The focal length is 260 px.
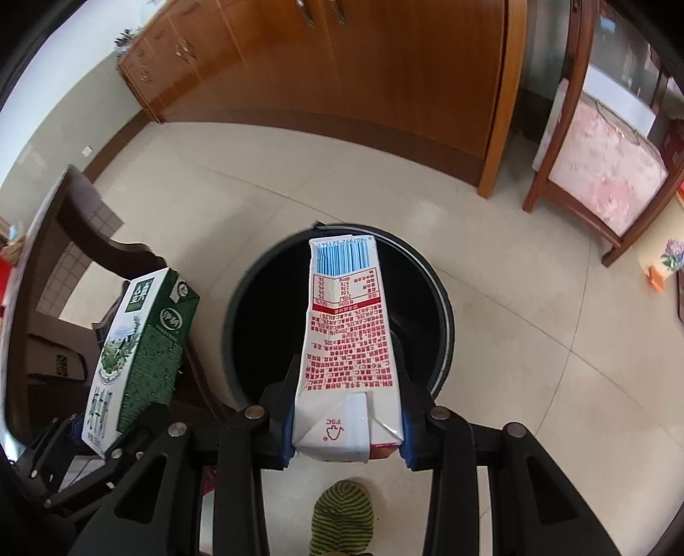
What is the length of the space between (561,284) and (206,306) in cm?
84.5

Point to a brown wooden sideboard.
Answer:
[342, 64]

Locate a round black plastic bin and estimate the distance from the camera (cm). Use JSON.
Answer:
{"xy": [428, 278], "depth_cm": 25.4}

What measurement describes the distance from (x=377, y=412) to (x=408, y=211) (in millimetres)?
573

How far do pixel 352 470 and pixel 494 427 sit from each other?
26.9 centimetres

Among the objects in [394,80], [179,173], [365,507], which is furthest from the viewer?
[179,173]

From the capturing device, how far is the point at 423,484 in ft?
1.18

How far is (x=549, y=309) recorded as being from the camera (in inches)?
17.05

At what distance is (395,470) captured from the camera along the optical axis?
0.38 meters

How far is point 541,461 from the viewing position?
0.148ft

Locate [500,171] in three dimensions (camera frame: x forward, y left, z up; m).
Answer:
(0.591, -0.443, 0.352)

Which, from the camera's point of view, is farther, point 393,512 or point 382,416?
point 393,512

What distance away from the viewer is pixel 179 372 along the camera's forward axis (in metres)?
0.41

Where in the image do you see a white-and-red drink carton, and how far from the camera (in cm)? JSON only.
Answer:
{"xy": [349, 342], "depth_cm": 9.8}

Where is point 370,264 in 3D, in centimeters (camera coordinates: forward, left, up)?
(12.3, -1.2, 1.5)

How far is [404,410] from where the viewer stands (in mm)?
79

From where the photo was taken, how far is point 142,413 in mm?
99

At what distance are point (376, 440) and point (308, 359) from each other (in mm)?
39

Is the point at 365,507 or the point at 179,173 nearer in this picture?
the point at 365,507

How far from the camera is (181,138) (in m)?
1.09
